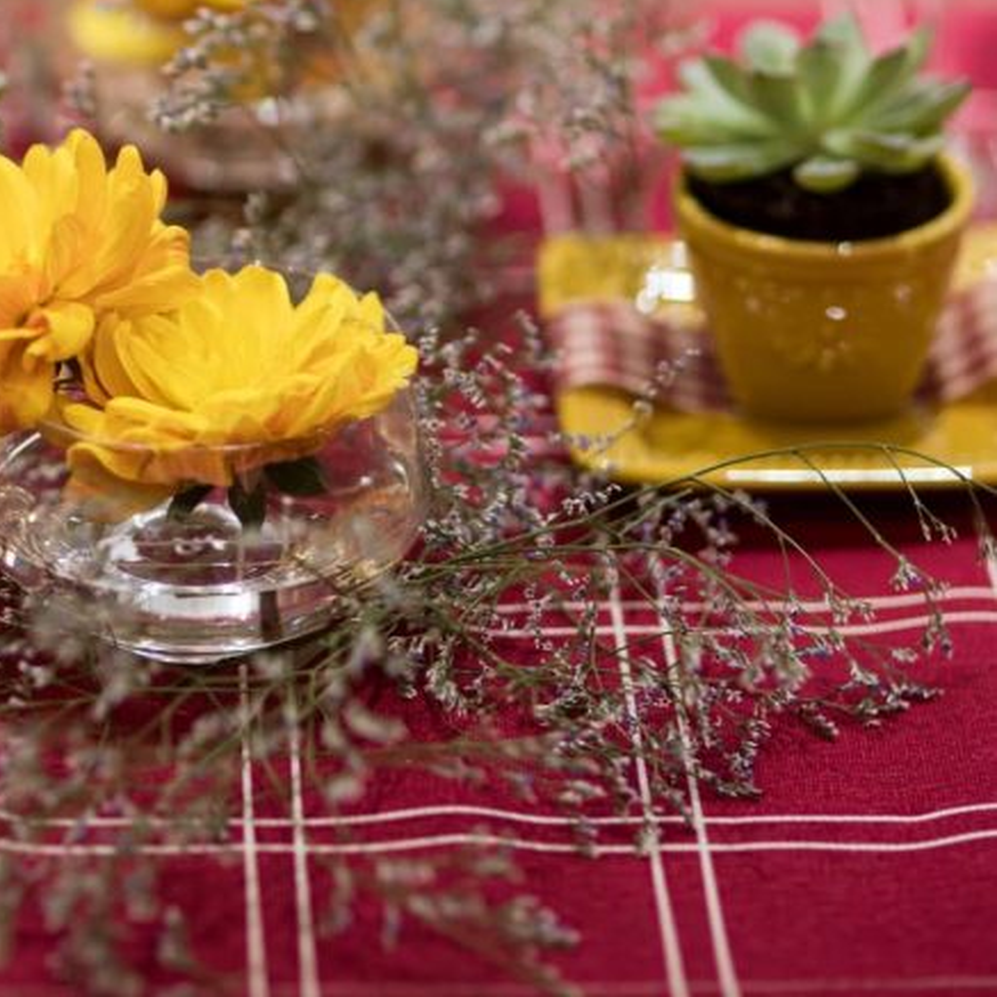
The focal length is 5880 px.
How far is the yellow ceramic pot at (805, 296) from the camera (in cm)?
137.1
